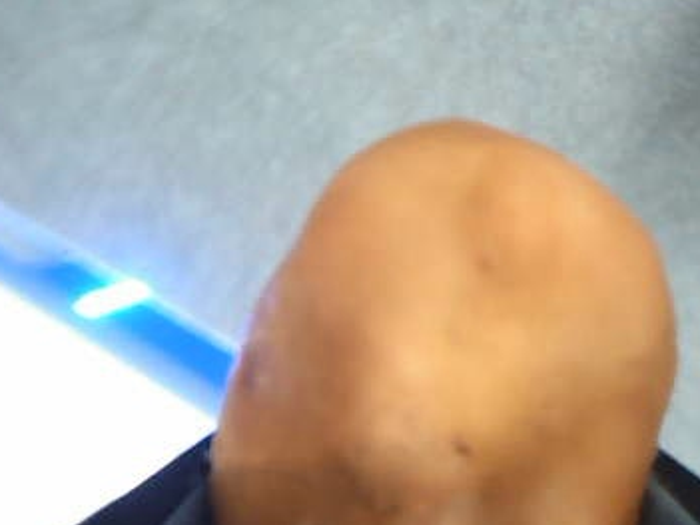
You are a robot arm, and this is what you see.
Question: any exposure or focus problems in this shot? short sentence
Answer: The image is soft and blurry, and the lower left is blown out.

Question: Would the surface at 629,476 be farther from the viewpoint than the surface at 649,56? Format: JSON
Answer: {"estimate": false}

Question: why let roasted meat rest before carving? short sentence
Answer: Resting helps the meat hold on to its juices when it's cut.

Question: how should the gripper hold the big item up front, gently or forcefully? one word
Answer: Gently

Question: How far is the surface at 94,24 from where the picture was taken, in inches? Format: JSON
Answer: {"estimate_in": 11.6}

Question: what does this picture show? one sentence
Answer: A smooth brown object that looks like a potato fills the foreground between dark gripper parts, with a grey surface behind it and a bright white, blue-edged item at the left.

